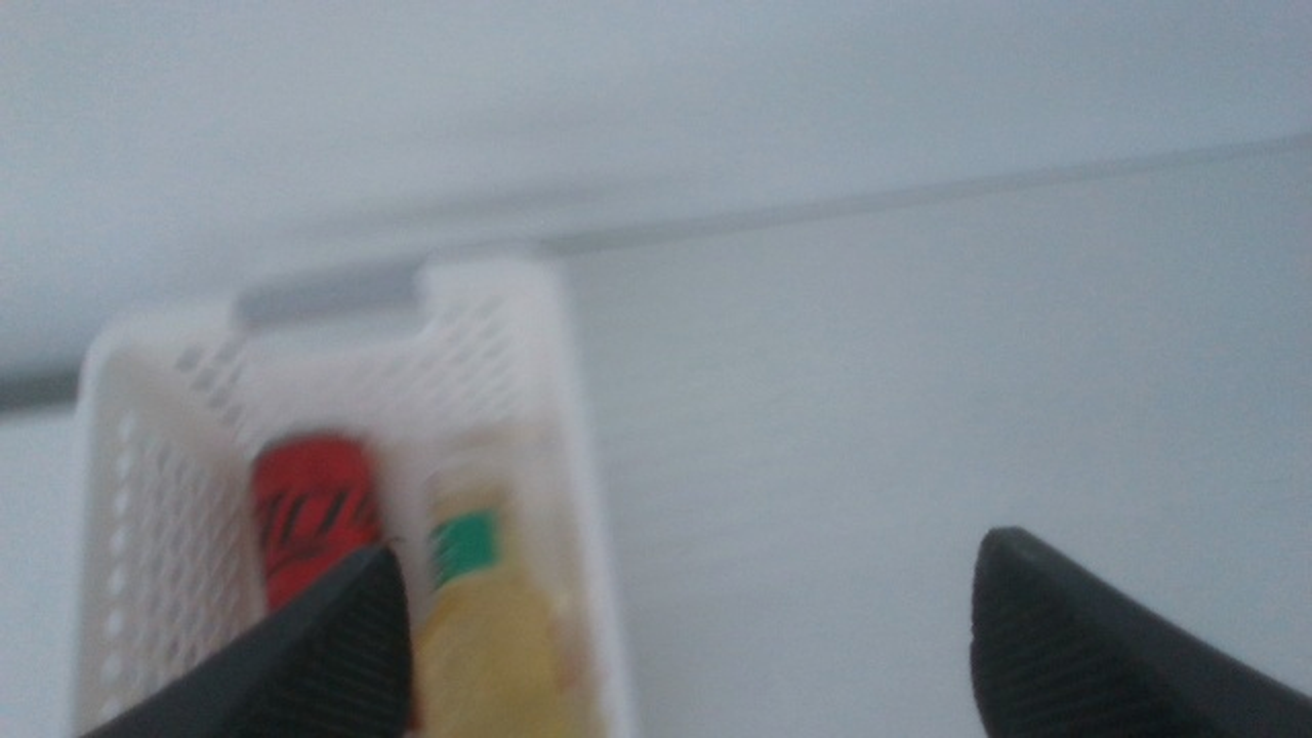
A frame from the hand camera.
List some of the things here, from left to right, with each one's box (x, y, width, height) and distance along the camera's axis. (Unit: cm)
white plastic basket: [74, 256, 562, 480], 41.3 cm
red can: [252, 433, 129, 176], 43.2 cm

